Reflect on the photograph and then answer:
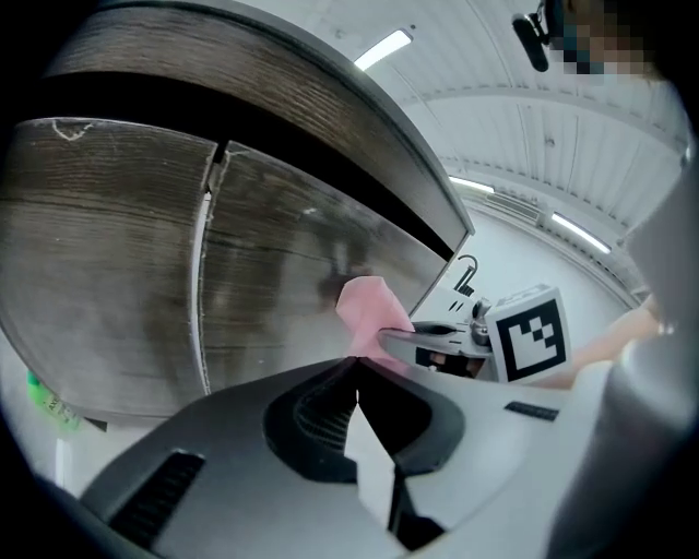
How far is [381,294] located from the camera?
206 millimetres

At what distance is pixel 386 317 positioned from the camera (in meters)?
0.206

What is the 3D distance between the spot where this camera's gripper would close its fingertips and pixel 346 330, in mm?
154

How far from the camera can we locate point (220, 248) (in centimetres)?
10.4

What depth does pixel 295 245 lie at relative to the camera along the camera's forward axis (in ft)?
0.451

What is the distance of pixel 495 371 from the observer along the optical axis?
0.092 metres

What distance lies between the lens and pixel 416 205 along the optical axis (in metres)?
0.176

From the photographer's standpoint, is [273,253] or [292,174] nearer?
[292,174]

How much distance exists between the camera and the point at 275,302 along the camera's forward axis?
0.160m

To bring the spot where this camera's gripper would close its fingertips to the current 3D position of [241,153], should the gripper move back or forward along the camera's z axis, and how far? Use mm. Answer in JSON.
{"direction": "back", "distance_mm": 31}

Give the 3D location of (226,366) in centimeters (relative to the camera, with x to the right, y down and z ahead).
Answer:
(-16.6, 11.7, 17.3)

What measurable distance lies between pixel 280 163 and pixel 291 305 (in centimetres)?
13.5

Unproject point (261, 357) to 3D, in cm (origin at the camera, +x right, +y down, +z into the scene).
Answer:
(-12.4, 10.8, 19.7)

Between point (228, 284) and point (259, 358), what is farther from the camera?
point (259, 358)

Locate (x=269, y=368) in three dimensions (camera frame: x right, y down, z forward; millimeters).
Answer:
(-126, 138, 219)

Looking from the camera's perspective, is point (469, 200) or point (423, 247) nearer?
point (423, 247)

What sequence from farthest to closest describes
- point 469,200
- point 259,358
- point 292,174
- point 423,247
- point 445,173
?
1. point 469,200
2. point 423,247
3. point 259,358
4. point 445,173
5. point 292,174

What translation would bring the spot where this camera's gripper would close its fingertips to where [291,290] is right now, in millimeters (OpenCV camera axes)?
(-70, -41, 52)

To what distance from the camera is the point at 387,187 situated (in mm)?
143

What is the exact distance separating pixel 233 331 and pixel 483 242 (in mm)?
4879

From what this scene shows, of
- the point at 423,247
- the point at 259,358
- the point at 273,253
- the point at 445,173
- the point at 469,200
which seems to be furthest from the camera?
the point at 469,200

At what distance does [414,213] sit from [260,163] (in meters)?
0.165

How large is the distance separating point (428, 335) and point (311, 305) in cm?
13.5

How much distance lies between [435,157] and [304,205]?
0.491 ft

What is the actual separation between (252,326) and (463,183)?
4.611m

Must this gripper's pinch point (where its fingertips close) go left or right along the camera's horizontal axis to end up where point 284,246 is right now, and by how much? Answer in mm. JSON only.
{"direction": "left", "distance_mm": 65}

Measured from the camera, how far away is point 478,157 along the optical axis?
7.525 feet
